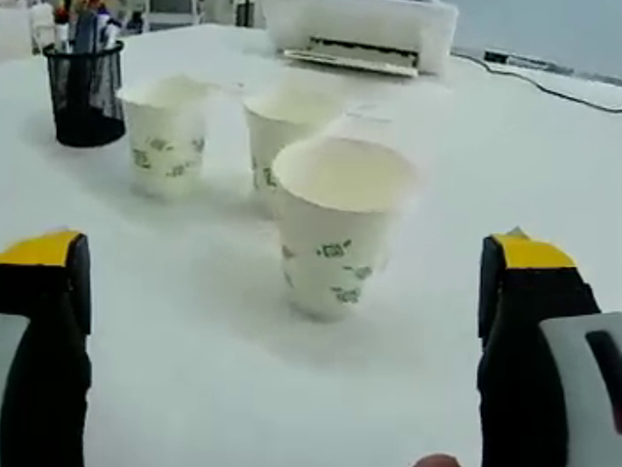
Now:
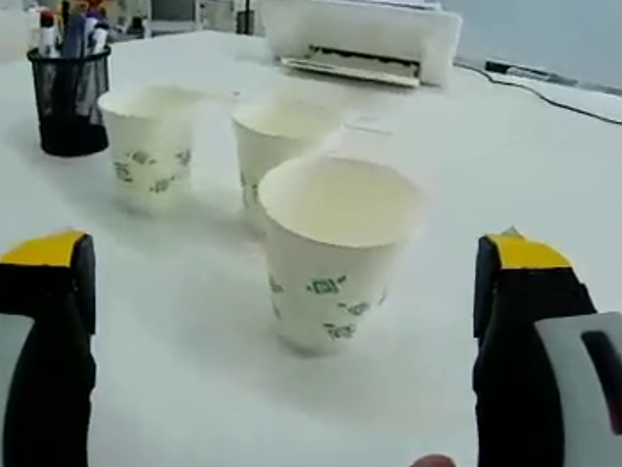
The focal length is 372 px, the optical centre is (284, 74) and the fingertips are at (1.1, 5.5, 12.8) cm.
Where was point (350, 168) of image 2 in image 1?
[353, 148]
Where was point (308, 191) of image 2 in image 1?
[316, 168]
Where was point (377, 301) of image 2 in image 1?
[379, 266]
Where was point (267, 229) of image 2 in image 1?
[279, 206]
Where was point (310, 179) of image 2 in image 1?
[317, 158]
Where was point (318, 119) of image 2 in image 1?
[321, 107]
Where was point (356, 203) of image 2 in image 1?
[358, 177]
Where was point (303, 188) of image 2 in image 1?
[311, 165]
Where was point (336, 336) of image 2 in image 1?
[343, 301]
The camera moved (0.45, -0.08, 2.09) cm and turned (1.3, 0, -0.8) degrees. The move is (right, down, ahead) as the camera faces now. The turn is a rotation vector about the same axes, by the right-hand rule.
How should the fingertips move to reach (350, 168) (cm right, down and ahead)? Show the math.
Same point in image 1: (353, 148)
Lens distortion: too large to triangulate
Depth ≈ 17.4 cm
Right of the camera ≈ 3.2 cm
Down from the camera ≈ 4.6 cm
From the fingertips = (right, down, depth) - fingertips = (3.2, 4.6, 17.4) - (1.1, 5.5, 12.8) = (2.1, -0.9, 4.6) cm
Between the fingers? no
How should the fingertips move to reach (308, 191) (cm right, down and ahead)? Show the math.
Same point in image 1: (316, 168)
Lens distortion: too large to triangulate
Depth ≈ 15.7 cm
Right of the camera ≈ 1.0 cm
Down from the camera ≈ 5.2 cm
From the fingertips = (right, down, depth) - fingertips = (1.0, 5.2, 15.7) - (1.1, 5.5, 12.8) = (-0.1, -0.3, 2.9) cm
Between the fingers? no
